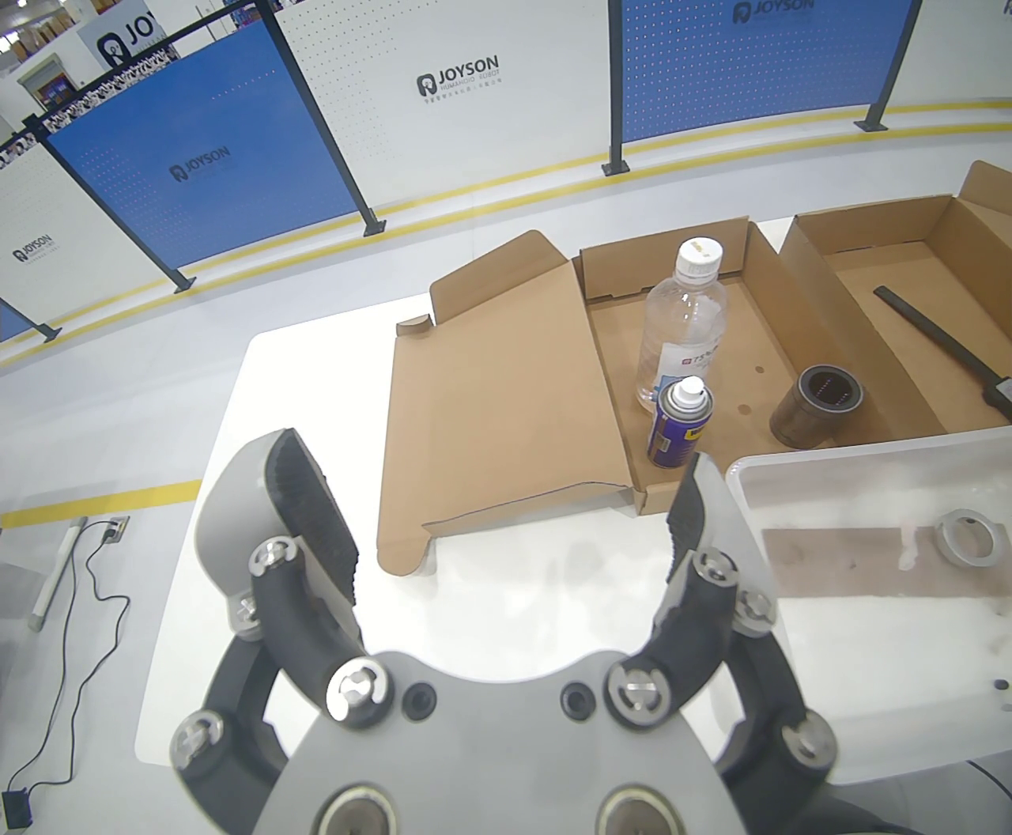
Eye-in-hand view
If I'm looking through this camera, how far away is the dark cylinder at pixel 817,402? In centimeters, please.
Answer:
30.9 cm
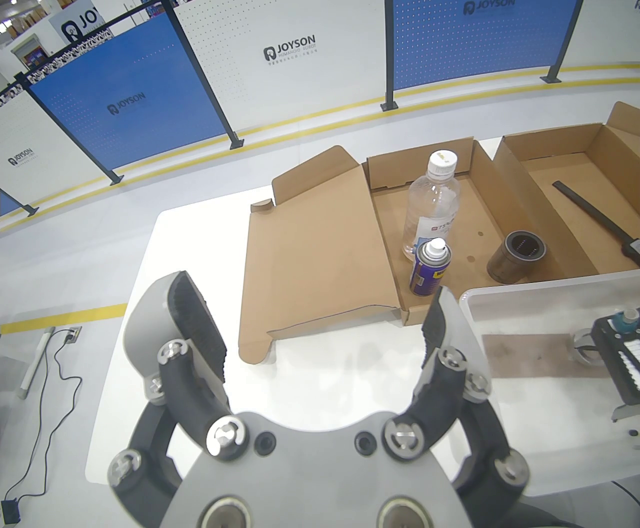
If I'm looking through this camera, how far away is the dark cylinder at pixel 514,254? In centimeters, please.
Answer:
31.0 cm
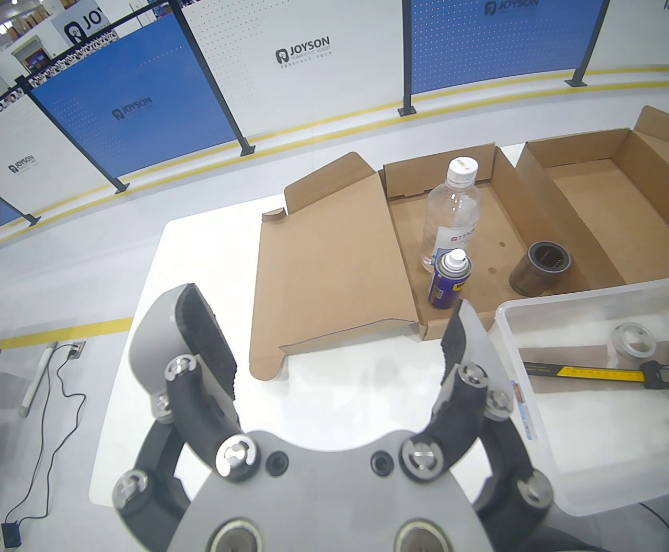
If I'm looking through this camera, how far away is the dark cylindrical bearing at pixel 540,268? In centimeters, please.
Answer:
30.7 cm
